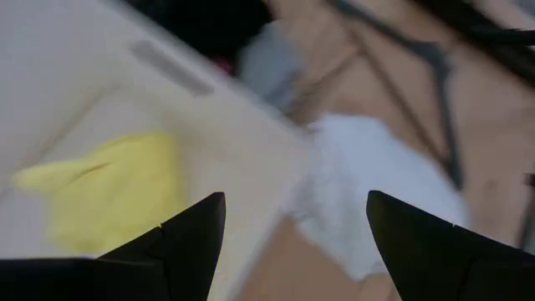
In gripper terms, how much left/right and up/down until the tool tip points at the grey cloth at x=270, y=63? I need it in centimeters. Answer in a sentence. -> 1.0cm to the left and 4.3cm up should do it.
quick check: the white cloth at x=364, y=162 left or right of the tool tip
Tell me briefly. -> Right, no doubt.
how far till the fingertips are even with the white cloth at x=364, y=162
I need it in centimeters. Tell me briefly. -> Something like 28.1cm.
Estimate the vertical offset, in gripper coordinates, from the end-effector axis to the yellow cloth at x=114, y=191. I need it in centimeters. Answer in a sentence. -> The gripper's vertical error to the yellow cloth at x=114, y=191, expressed in its own frame, is 10.0cm down.
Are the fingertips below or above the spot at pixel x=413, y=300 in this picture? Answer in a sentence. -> The fingertips appear above the spot at pixel x=413, y=300 in the picture.
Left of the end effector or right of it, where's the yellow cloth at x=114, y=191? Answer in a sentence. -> Pretty sure it's left.
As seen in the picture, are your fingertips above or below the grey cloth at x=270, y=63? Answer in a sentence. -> In the picture, the fingertips are below the grey cloth at x=270, y=63.
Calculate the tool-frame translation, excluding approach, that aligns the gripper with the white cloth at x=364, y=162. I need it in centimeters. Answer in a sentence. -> To line the gripper up with the white cloth at x=364, y=162 in its own frame, it should move 13.2cm to the right and 9.6cm down.
